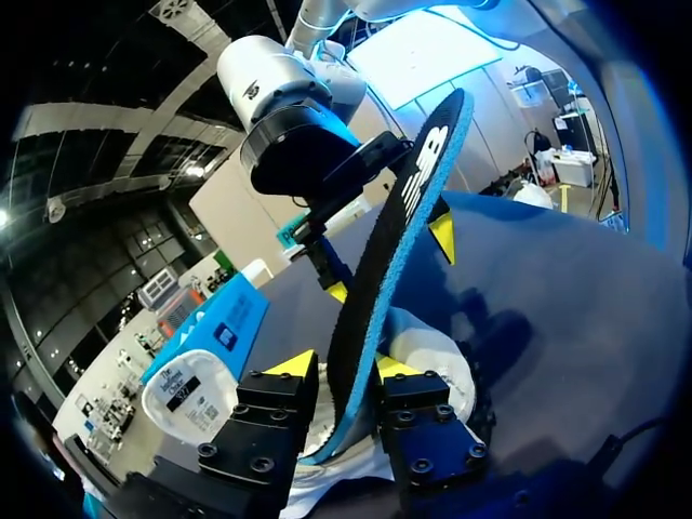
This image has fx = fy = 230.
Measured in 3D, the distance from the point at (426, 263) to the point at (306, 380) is 0.316m.
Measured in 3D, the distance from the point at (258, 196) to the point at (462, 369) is 2.497m.
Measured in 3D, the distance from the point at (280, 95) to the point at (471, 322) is 0.293m.
